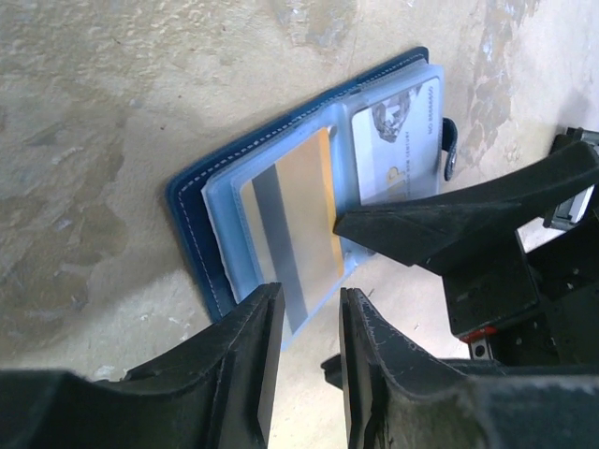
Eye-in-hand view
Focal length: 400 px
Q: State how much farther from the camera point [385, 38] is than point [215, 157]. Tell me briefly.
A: About 46 millimeters.
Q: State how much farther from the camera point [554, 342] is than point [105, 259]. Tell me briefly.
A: About 29 millimeters.
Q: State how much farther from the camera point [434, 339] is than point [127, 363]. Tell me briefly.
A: About 242 millimeters.
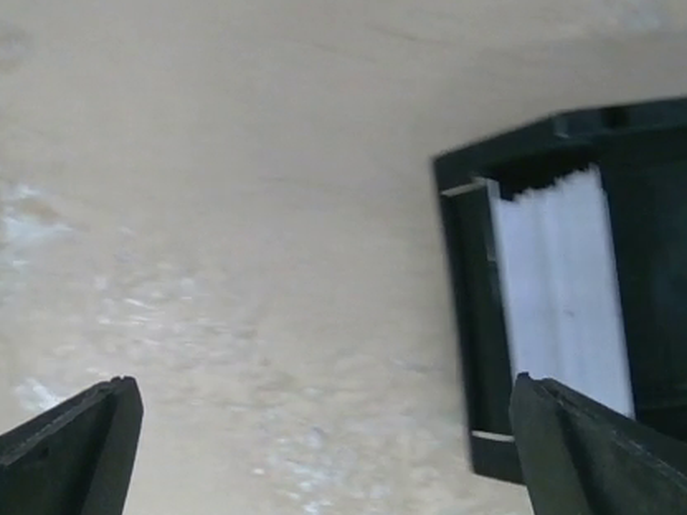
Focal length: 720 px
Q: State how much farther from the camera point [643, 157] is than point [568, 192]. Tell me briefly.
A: About 37 millimeters.
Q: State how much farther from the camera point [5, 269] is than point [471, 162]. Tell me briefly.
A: About 65 millimeters.
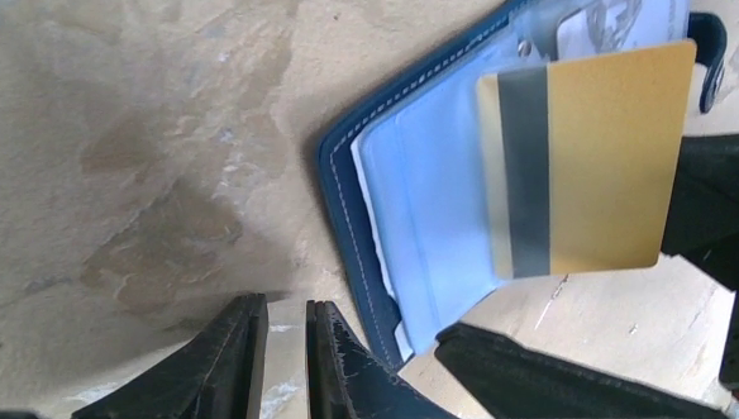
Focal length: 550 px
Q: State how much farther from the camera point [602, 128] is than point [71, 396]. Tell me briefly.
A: About 35 millimeters.
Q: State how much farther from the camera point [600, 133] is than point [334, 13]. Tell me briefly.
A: About 30 millimeters.
